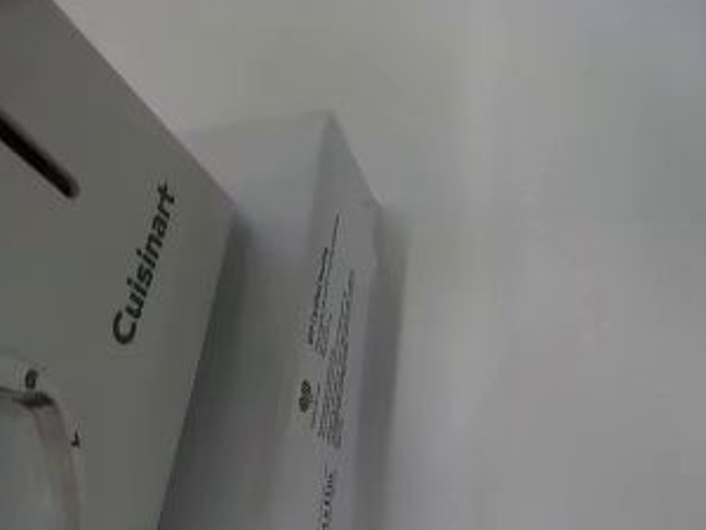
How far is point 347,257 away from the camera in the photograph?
0.762ft

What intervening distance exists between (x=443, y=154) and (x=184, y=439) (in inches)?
6.08

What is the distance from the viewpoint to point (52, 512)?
0.395 ft

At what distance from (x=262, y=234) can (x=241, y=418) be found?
5.8 cm

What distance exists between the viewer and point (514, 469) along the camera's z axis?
0.21 meters

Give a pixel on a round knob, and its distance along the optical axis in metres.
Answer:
(15, 453), 0.119 metres

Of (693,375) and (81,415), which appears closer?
(81,415)

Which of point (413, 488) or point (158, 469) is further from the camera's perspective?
point (413, 488)

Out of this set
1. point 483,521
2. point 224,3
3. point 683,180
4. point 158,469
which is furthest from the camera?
point 224,3

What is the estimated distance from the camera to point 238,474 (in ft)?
0.59

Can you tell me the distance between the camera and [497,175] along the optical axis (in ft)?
0.89

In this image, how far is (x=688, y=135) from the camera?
0.25m

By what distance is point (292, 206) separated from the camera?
0.22 metres

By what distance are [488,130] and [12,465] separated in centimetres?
21.5

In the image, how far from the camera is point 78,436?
14.6 cm

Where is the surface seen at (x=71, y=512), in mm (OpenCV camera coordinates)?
(-48, 42, 123)

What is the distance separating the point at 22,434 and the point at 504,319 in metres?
0.16

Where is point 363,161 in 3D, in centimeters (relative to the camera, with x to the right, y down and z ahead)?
(0.4, -4.3, 29.6)
